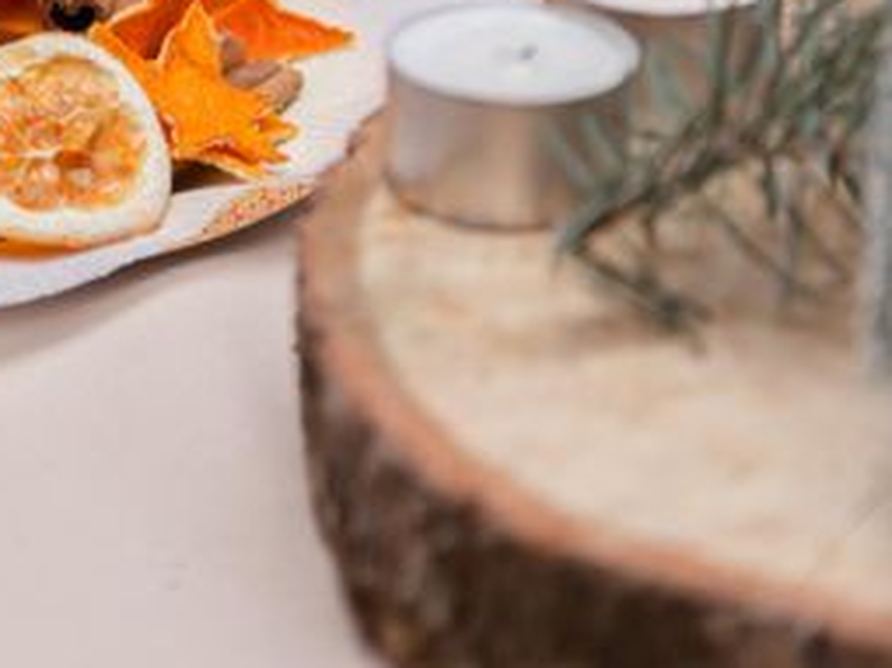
- the tea light candle at (x=498, y=106) depth estimate: 22.9 inches
- camera depth of point (x=533, y=82): 23.1 inches
- farther from viewpoint point (x=36, y=141) vs point (x=848, y=92): point (x=36, y=141)
- 3D dist the tea light candle at (x=498, y=106) to point (x=848, y=92): 2.1 inches
